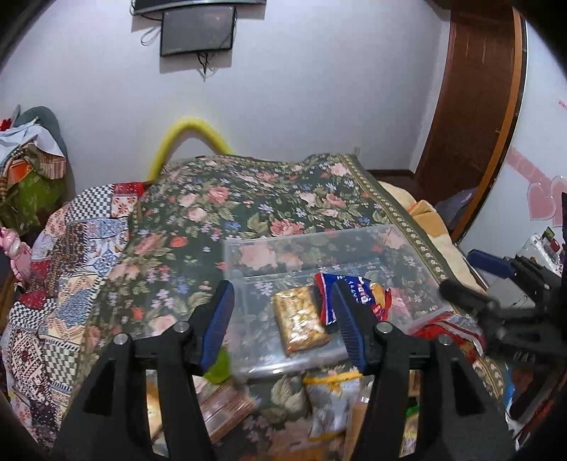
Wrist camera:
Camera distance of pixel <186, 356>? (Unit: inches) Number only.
2.4
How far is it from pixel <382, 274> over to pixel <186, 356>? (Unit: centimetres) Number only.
32.7
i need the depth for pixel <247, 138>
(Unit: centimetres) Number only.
129.6
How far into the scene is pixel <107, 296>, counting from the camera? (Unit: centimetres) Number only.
25.9
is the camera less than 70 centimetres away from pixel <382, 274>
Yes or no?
Yes
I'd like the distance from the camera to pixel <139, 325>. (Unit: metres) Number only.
0.215
